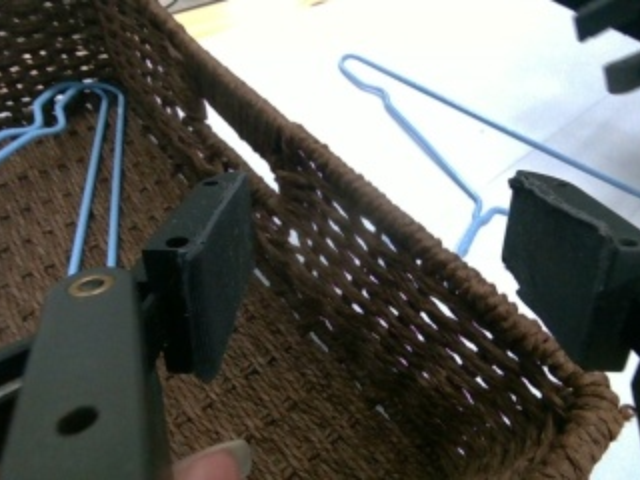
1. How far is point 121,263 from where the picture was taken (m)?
0.26 metres.
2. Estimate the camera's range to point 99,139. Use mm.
325 millimetres.
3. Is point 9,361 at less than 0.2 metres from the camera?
Yep.
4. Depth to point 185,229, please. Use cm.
8 centimetres.
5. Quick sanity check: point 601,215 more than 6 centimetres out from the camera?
Yep.
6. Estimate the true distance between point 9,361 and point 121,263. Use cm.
21 centimetres.
